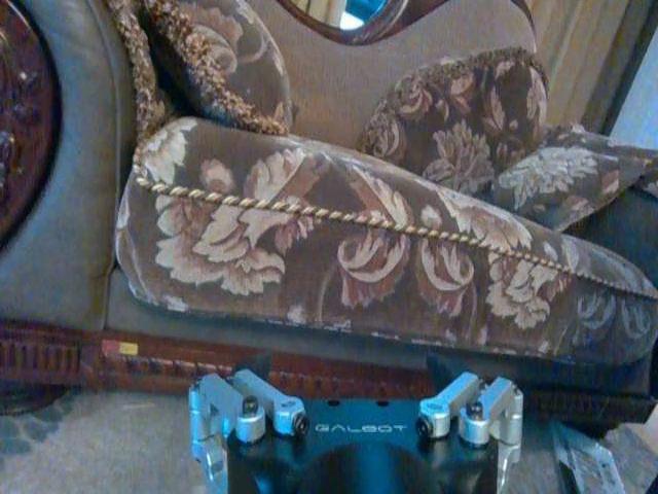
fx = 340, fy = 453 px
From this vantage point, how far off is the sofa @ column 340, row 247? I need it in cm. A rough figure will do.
The sofa @ column 340, row 247 lies at roughly 57 centimetres from the camera.

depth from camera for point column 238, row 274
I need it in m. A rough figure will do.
The depth of point column 238, row 274 is 0.52 metres.

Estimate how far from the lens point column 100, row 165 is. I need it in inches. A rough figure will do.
The camera sees point column 100, row 165 at a depth of 20 inches.

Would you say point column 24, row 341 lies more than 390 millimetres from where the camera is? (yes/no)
yes

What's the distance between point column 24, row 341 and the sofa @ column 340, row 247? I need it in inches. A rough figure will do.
The sofa @ column 340, row 247 lies at a distance from point column 24, row 341 of about 21 inches.

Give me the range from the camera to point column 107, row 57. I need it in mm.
Point column 107, row 57 lies at roughly 473 millimetres from the camera.

